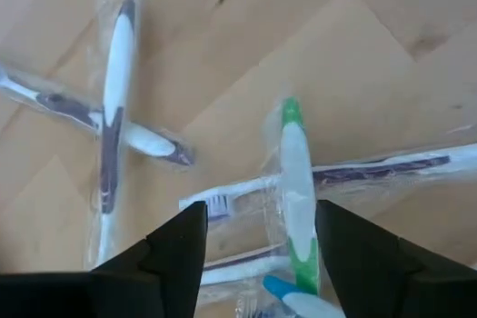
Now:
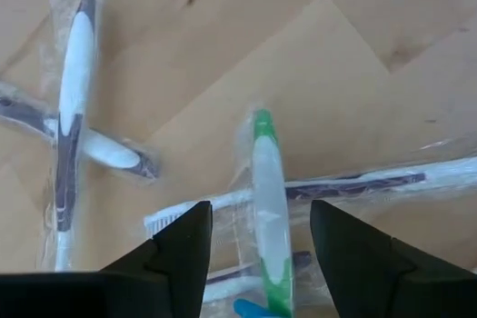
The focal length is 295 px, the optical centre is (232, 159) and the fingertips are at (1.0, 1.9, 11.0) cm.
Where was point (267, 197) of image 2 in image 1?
[295, 181]
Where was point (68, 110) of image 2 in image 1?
[111, 104]
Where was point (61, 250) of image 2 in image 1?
[105, 230]
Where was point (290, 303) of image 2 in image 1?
[317, 280]
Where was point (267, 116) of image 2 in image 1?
[295, 104]
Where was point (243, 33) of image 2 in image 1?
[269, 29]
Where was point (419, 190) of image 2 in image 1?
[443, 172]
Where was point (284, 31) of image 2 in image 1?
[310, 26]
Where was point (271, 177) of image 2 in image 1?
[298, 162]
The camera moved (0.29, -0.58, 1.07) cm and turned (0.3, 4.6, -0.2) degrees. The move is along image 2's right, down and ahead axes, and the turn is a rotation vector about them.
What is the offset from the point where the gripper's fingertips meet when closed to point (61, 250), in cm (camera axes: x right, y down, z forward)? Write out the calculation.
In image 1: (105, 230)
Lens distortion: small
Corrected for the turn = (105, 230) rotated by (-0.3, -4.6, 0.2) degrees = (75, 234)
Shift in y = 234 − 250 = -16 px
Pixels from centre = 234 − 159 = 75 px
Depth = (focal length × move down − pixels from centre × move ahead) / shift = (295 × (-0.58) − 75 × 1.07) / (-16) = (-171.1 − 80.25) / (-16) = -251.35 / (-16) = 15.7 cm
Right of the camera = (x − centre x) × depth / focal length = (61 − 232) × 15.7 / 295 = -9.1 cm
Down from the camera = (y − centre y) × depth / focal length = (250 − 159) × 15.7 / 295 = 4.8 cm
From the fingertips = (right, down, depth) − fingertips = (-9.1, 4.8, 15.7) − (1.0, 1.9, 11.0) = (-10.1, 2.9, 4.7) cm
Between the fingers? no
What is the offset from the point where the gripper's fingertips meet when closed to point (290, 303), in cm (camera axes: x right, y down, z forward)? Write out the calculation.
In image 1: (317, 280)
Lens distortion: small
Corrected for the turn = (317, 280) rotated by (-0.3, -4.6, 0.2) degrees = (292, 280)
Shift in y = 280 − 303 = -23 px
Pixels from centre = 280 − 159 = 121 px
Depth = (focal length × move down − pixels from centre × move ahead) / shift = (295 × (-0.58) − 121 × 1.07) / (-23) = (-171.1 − 129.47) / (-23) = -300.57 / (-23) = 13.1 cm
Right of the camera = (x − centre x) × depth / focal length = (290 − 232) × 13.1 / 295 = 2.6 cm
Down from the camera = (y − centre y) × depth / focal length = (303 − 159) × 13.1 / 295 = 6.4 cm
From the fingertips = (right, down, depth) − fingertips = (2.6, 6.4, 13.1) − (1.0, 1.9, 11.0) = (1.6, 4.5, 2.1) cm
Between the fingers? no
